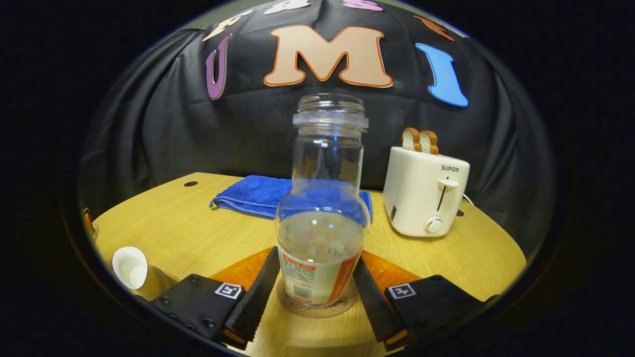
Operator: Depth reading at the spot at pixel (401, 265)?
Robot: ~0.176 m
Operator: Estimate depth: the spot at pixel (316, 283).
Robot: ~0.084 m
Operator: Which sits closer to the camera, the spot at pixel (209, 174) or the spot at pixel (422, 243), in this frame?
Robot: the spot at pixel (422, 243)
